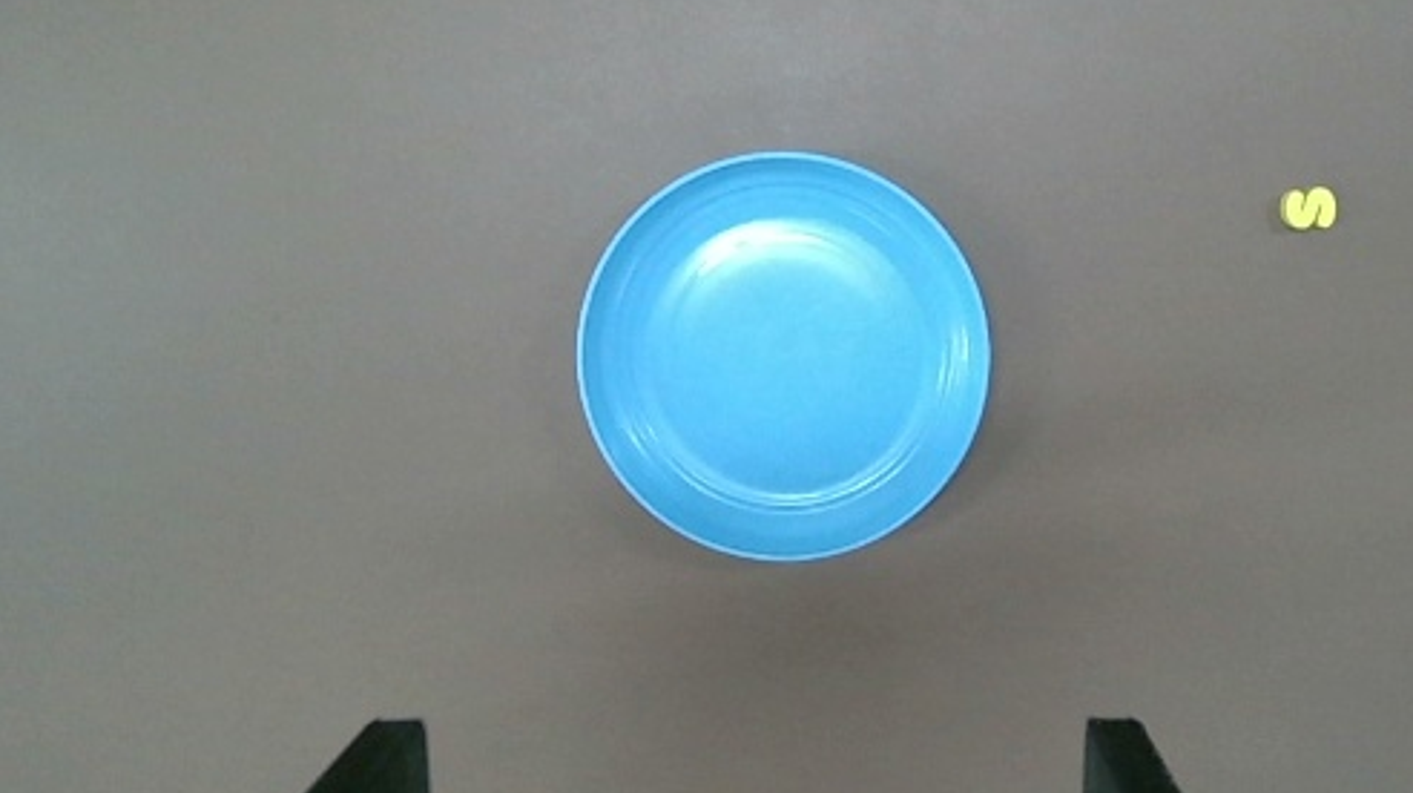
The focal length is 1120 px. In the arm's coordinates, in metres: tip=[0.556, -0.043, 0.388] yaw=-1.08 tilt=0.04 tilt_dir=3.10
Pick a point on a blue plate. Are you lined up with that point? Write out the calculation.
Blue plate: at (785, 323)
Spot straight below the gripper: (825, 354)
Error right in the image ≈ -0.019 m
Error up in the image ≈ 0.015 m
Image right, in the arm's axes = (cos(yaw), sin(yaw)) = (cos(-1.08), sin(-1.08)) = (0.471, -0.882)
Image up, in the arm's axes = (-sin(yaw), cos(yaw)) = (0.882, 0.471)
Move = error right × image right + error up × image up = -0.019 × (0.471, -0.882) + 0.015 × (0.882, 0.471) = (0.004, 0.024) m
New position = tip + move = (0.556, -0.043) + (0.004, 0.024) = (0.560, -0.019) m
Length of the move = √(0.004² + 0.024²) = 0.024 m
Lined up (within 0.02 m)? 0.024 ≥ 0.02, so no
